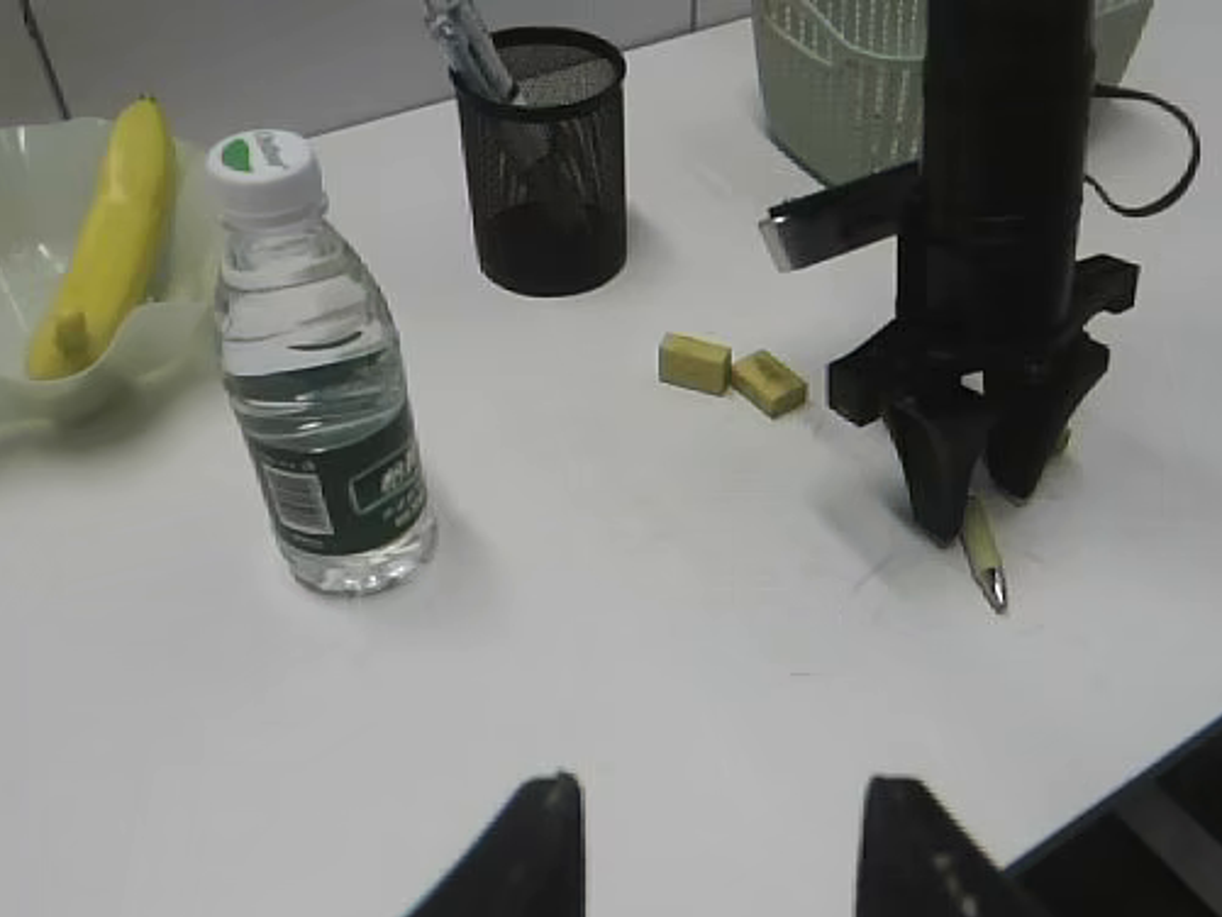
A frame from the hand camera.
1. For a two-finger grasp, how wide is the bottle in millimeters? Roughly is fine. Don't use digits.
fifty-eight millimetres
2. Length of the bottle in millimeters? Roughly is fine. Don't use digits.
one hundred seventy-two millimetres
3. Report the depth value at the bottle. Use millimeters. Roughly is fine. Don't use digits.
three hundred ninety-three millimetres
